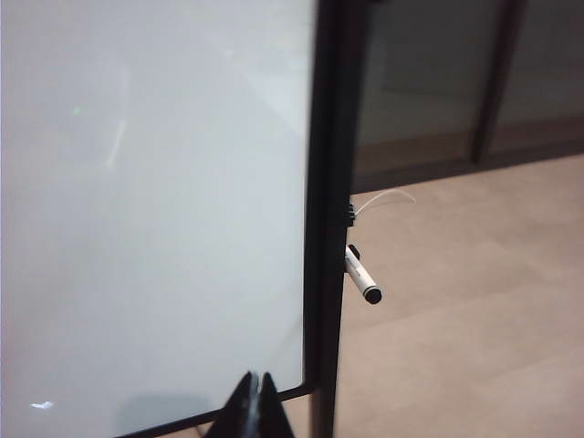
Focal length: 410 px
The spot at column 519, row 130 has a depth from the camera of 2.40 m.
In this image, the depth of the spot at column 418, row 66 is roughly 1.99 m.
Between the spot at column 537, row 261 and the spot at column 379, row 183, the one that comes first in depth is the spot at column 537, row 261.
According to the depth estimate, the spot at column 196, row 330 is 0.39 m from the camera.
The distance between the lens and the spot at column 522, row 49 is 2.12 m.
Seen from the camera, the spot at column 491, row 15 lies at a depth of 1.97 m.
